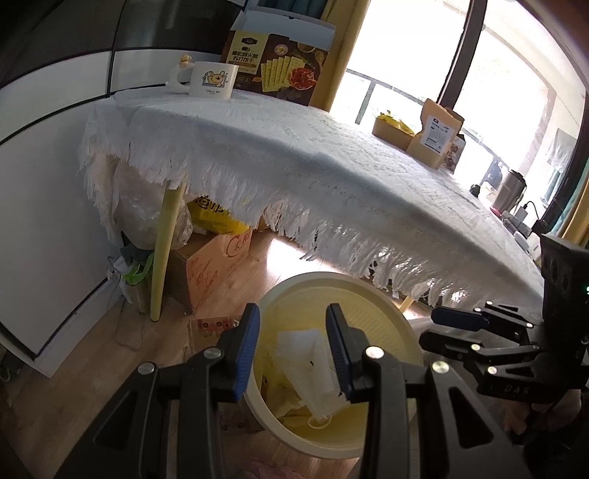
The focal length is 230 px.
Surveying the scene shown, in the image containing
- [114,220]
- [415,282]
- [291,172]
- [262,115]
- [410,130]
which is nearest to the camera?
[291,172]

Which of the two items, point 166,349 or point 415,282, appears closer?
point 415,282

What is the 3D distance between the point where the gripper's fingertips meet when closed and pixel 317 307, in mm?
190

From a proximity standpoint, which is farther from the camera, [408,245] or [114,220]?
[114,220]

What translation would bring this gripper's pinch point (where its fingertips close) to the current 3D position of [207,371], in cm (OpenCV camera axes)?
(-2.9, 0.7, -6.3)

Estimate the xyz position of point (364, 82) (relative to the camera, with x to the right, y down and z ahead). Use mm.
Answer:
(755, -1728, 1753)

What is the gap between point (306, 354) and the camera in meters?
0.282

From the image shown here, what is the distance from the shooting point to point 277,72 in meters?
0.551

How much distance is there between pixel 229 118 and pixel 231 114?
3.2 cm

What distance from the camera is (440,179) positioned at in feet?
1.424

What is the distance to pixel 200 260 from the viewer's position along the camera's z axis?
673 millimetres

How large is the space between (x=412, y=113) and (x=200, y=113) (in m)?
2.383

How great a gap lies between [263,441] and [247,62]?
1181 millimetres

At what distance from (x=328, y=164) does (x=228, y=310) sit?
75.7cm

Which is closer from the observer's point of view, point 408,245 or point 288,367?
point 408,245

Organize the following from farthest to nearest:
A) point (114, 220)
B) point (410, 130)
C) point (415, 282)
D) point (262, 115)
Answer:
point (410, 130)
point (114, 220)
point (262, 115)
point (415, 282)

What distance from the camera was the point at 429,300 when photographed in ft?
0.892

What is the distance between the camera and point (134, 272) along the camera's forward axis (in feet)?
1.900

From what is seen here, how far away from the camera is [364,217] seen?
0.783 ft

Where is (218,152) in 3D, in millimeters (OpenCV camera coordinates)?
(-90, -123, 252)

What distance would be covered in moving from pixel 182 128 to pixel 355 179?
0.763 ft

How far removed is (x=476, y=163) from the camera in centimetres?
169.2

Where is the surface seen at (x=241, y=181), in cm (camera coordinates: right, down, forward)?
(-6.0, -8.6, 26.4)

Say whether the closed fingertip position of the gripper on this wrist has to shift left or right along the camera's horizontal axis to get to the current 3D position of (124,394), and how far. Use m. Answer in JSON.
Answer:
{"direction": "left", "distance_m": 0.055}

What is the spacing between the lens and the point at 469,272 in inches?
8.86

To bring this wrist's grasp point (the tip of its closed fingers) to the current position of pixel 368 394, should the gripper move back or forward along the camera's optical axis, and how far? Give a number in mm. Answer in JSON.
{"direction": "back", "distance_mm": 66}

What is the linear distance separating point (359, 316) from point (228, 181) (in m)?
0.263
